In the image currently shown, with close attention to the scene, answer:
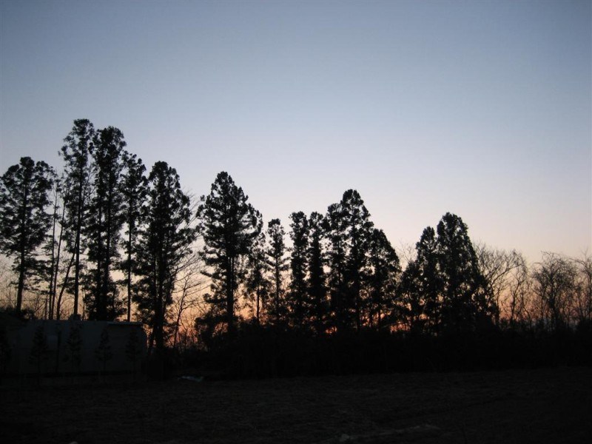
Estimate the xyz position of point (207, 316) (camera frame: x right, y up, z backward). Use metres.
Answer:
(-6.23, -6.64, -31.48)

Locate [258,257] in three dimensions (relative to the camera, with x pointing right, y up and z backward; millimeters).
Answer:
(-2889, -2774, -34562)

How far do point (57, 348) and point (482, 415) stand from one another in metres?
19.1

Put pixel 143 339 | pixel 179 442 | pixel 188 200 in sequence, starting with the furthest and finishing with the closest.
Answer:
pixel 188 200
pixel 143 339
pixel 179 442

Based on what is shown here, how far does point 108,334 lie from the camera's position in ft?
73.9

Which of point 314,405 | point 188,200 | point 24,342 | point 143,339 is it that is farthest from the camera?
point 188,200

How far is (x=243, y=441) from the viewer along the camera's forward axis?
8133mm

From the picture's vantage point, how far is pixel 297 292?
114ft

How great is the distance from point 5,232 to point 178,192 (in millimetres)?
10294

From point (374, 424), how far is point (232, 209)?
23694 mm

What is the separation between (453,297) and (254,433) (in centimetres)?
2971

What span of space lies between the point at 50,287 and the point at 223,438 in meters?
24.8

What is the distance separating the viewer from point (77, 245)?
27938 millimetres

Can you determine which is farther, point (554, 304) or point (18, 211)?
point (554, 304)

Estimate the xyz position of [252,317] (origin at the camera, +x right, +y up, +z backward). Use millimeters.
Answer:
(-3195, -7018, -33000)

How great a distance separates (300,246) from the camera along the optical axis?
35.8 meters

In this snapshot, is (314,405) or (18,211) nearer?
(314,405)

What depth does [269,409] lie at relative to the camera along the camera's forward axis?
1173cm

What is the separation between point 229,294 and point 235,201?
6.56 metres

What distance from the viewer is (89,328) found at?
2253 centimetres

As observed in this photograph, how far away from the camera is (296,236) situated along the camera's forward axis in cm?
3609

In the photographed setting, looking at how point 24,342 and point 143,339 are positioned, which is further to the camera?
point 143,339

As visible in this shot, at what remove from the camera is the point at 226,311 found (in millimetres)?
31453
